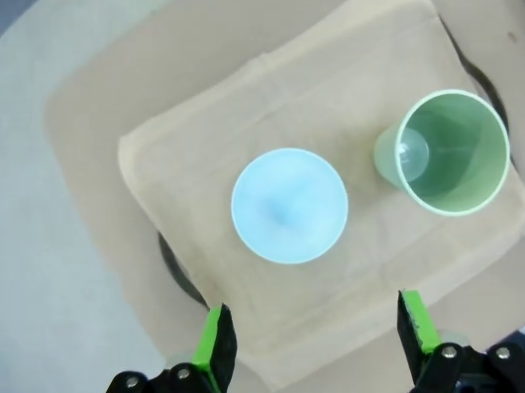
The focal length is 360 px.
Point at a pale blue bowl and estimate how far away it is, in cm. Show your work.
Location: (289, 197)
Endpoints: (231, 206), (348, 206)
Apparent span = 348 - 231 = 117 px
Physical span: about 11.9 cm
Distance from the camera = focal length * physical span / apparent span = 360 * 11.9 / 117 = 36.6 cm
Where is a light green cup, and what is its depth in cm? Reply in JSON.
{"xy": [430, 156], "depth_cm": 36.7}
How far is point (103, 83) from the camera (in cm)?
36.9
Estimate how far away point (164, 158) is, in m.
0.374
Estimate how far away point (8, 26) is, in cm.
109.8
